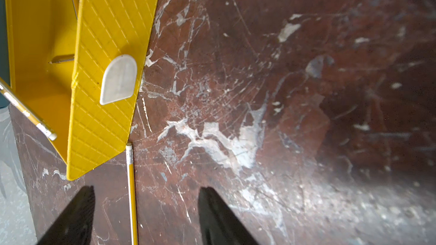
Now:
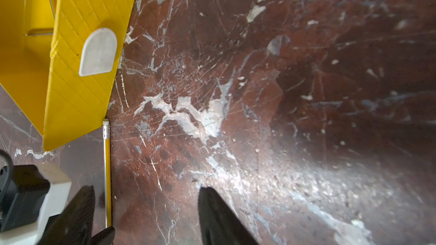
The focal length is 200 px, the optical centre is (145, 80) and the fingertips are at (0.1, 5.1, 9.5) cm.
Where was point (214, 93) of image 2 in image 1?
[245, 120]
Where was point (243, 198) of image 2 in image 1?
[288, 241]
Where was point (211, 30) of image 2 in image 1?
[237, 52]
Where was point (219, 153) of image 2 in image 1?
[254, 187]
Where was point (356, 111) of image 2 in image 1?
[432, 145]
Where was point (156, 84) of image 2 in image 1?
[179, 108]
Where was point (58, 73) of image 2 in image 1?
[80, 103]
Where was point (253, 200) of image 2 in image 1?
[300, 244]
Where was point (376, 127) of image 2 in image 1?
out of view
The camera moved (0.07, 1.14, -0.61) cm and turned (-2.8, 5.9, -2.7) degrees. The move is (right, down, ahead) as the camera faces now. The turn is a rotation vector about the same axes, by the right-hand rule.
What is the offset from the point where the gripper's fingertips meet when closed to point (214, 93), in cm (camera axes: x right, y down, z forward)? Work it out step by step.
Match in image 1: (245, 120)
Lens distortion: small, but non-square pixels can throw off triangulation
Estimated depth ≈ 14.5 cm
Right of the camera = (x − centre x) × depth ÷ focal length = (214 − 145) × 14.5 ÷ 200 = 5.0 cm
Down from the camera = (y − centre y) × depth ÷ focal length = (93 − 80) × 14.5 ÷ 200 = 0.9 cm
Offset = (right, down, depth) − fingertips = (5.0, 0.9, 14.5) − (0.1, 5.1, 9.5) = (4.9, -4.2, 5.0) cm
Would closing now pinch that exact spot? no
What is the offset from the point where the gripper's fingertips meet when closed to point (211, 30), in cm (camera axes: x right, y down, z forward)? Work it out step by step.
Match in image 1: (237, 52)
Lens distortion: small, but non-square pixels can throw off triangulation
Estimated depth ≈ 14.0 cm
Right of the camera ≈ 4.6 cm
Down from the camera ≈ -3.2 cm
Offset = (right, down, depth) − fingertips = (4.6, -3.2, 14.0) − (0.1, 5.1, 9.5) = (4.5, -8.3, 4.5) cm
Would closing now pinch that exact spot? no
